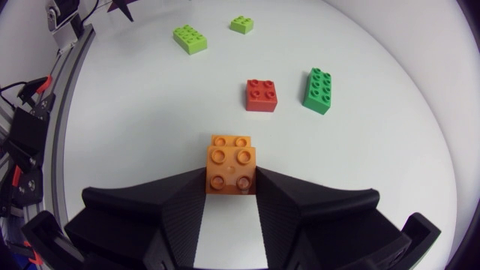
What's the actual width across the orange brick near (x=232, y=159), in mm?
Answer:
Around 32 millimeters.
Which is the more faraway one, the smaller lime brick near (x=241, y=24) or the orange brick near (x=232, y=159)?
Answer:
The smaller lime brick.
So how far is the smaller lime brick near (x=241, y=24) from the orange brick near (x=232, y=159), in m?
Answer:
Around 0.251 meters.
